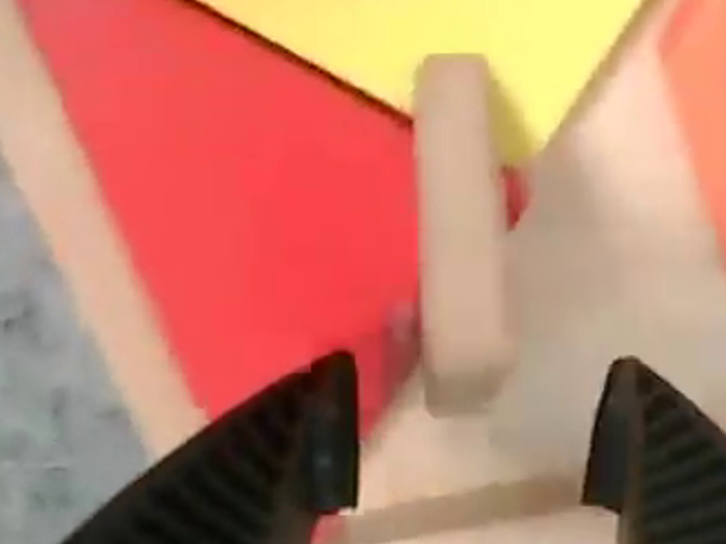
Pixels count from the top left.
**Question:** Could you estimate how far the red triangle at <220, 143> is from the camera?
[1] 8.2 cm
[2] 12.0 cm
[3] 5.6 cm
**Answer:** 2

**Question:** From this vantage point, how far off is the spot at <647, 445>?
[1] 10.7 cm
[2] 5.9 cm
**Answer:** 1

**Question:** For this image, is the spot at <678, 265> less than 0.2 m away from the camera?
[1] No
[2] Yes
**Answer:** 2

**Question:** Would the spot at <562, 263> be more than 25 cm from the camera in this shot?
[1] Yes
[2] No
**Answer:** 2

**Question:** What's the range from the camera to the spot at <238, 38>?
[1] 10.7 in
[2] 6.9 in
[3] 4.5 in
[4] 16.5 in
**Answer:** 3

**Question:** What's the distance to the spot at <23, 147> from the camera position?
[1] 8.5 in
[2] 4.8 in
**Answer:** 2

